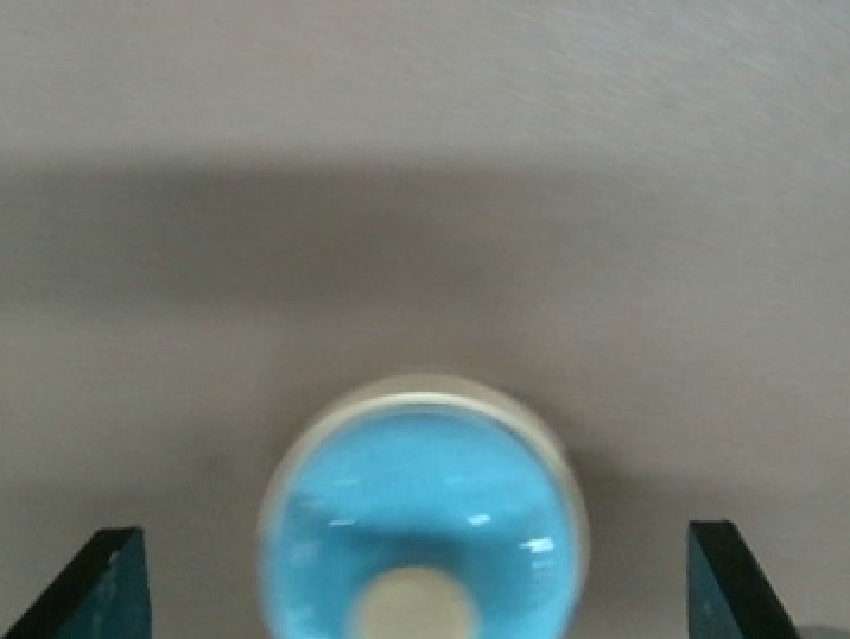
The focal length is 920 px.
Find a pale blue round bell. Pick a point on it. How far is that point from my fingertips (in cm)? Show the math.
Where the fingertips would meet: at (417, 542), depth ~ 16.4 cm
Pale blue round bell: at (421, 514), depth ~ 16.4 cm
Forward = object depth - fingertip depth = 16.4 - 16.4 = 0.0 cm
Right of the fingertips ~ 0.1 cm
Down from the fingertips ~ -0.5 cm
Straight-line distance = sqrt(forward**2 + right**2 + down**2) = sqrt(0.0**2 + 0.1**2 + (-0.5)**2) = 0.5 cm
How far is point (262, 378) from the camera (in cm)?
19.2
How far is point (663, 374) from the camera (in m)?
0.191
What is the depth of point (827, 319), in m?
0.189
